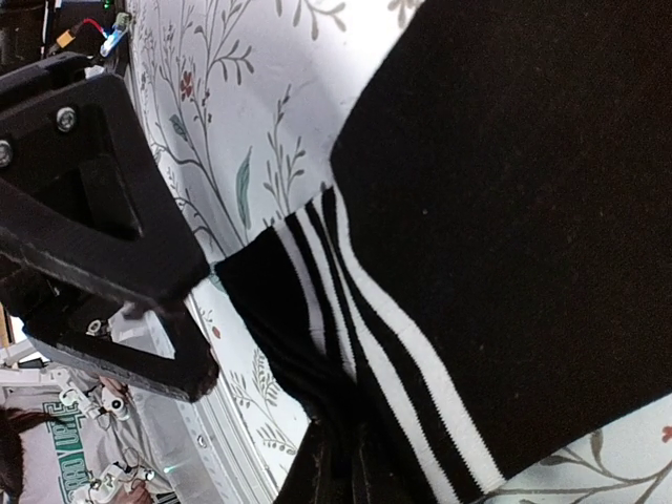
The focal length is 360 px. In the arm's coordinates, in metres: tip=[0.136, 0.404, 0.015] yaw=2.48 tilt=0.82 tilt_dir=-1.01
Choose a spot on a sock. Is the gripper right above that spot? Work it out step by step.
Sock: pixel (525, 210)
Going straight down, the gripper lands at: (348, 428)
Offset right in the picture ~ 0.042 m
Offset up in the picture ~ 0.065 m
Picture right, in the arm's axes = (cos(yaw), sin(yaw)) = (cos(2.48), sin(2.48)) = (-0.789, 0.614)
Picture up, in the arm's axes = (-sin(yaw), cos(yaw)) = (-0.614, -0.789)
Move = offset right * picture right + offset up * picture up = 0.042 * (-0.789, 0.614) + 0.065 * (-0.614, -0.789) = (-0.073, -0.025) m
Goal = tip + move = (0.136, 0.404) + (-0.073, -0.025) = (0.063, 0.379) m
Length of the move = sqrt((-0.073)**2 + (-0.025)**2) = 0.077 m
Lined up (within 0.02 m)? 0.077 >= 0.02, so no
